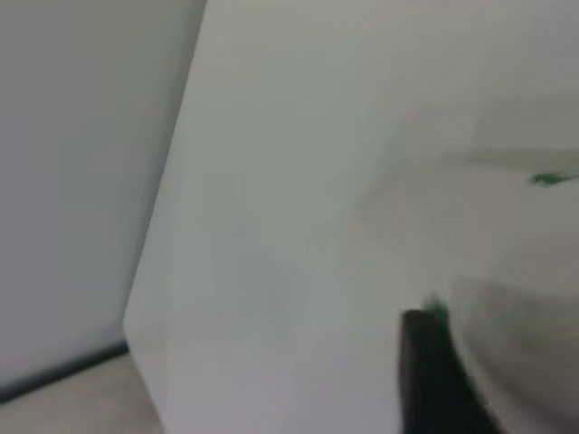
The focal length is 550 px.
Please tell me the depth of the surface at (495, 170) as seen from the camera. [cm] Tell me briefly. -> The z-distance from the camera to the surface at (495, 170) is 21.6 cm.
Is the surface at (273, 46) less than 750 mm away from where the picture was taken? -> Yes
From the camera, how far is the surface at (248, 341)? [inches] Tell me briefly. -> Measured from the camera, the surface at (248, 341) is 16.4 in away.
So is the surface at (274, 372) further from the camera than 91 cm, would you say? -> No
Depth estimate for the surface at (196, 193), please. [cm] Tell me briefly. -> In this image, the depth of the surface at (196, 193) is roughly 42.5 cm.
